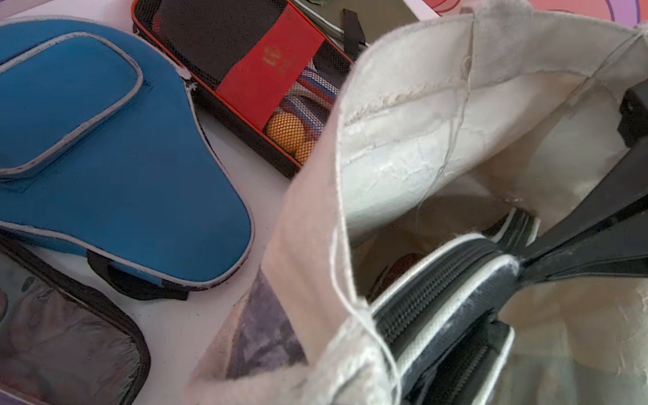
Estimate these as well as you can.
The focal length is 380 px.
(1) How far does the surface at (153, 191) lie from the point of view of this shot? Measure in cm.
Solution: about 36.0cm
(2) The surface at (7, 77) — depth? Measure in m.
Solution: about 0.358m
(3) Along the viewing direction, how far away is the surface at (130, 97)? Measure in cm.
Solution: about 37.9cm
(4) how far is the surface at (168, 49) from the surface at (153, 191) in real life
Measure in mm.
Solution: about 155mm
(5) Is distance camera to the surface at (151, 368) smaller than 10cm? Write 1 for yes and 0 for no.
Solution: 0
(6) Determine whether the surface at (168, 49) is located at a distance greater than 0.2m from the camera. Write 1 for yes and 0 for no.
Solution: 1
